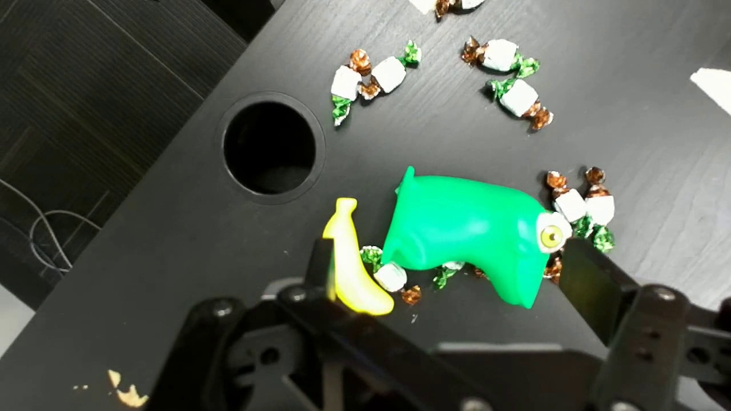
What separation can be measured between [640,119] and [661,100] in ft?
0.07

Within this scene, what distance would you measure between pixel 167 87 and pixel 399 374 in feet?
3.82

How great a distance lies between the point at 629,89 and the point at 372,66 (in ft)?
0.67

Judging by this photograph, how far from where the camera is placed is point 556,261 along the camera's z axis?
337 millimetres

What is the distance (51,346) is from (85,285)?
6.2cm

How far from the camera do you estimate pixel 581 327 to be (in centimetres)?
34.9

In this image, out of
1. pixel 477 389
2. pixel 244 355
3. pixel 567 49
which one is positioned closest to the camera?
pixel 477 389

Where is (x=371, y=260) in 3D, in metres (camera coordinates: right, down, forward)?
(0.002, 0.044, 0.340)

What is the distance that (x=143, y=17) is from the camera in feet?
3.45

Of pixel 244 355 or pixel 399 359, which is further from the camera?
pixel 244 355

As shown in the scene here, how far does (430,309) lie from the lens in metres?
0.35

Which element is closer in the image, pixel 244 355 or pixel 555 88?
pixel 244 355

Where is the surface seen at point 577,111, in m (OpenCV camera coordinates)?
(0.165, -0.075, 0.332)

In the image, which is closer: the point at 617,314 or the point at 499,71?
the point at 617,314

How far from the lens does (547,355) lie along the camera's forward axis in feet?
0.31

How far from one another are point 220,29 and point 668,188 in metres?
1.03

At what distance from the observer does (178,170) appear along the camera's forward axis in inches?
13.15

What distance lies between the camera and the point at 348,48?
0.33m

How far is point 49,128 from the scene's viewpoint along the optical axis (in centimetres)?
107.7

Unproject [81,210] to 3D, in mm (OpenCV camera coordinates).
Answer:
(-753, 12, 1101)

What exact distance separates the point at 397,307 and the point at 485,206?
4.60 inches

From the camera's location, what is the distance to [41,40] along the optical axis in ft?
3.46

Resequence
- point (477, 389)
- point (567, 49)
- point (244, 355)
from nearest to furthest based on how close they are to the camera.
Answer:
1. point (477, 389)
2. point (244, 355)
3. point (567, 49)
